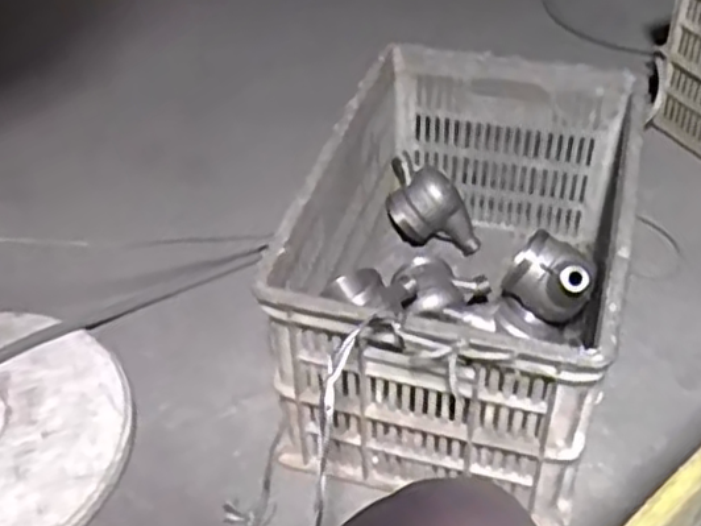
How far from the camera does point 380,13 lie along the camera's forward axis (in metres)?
1.984

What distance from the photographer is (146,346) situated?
1.082 metres

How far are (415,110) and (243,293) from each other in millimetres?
320

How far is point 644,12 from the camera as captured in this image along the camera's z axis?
1.619 meters

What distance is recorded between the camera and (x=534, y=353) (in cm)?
70.3

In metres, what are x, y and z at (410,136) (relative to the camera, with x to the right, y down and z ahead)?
(0.078, -0.164, 1.134)

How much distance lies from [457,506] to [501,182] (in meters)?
0.783

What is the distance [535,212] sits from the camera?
1.142m

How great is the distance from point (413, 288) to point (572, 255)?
17.3cm

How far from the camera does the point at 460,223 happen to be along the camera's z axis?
3.676 ft

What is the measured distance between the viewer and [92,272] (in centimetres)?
113.4

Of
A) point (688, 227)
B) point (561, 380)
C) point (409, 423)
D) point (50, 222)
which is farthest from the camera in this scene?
point (50, 222)

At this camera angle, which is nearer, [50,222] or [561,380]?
[561,380]

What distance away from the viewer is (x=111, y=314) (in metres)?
1.109

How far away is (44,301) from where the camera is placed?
1.145 meters

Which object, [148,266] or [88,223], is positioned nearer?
[148,266]

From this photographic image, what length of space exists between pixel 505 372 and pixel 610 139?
1.361ft

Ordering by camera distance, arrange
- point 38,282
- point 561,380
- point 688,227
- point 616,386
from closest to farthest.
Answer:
point 561,380, point 616,386, point 38,282, point 688,227

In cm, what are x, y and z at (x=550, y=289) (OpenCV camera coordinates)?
(20.5, 2.7, 89.8)

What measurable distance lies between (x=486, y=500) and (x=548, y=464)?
1.405ft

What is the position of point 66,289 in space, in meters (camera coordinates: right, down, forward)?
(-0.372, 0.035, 1.141)

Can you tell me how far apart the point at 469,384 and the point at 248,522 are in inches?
11.06

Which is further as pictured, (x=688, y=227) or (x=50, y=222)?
(x=50, y=222)
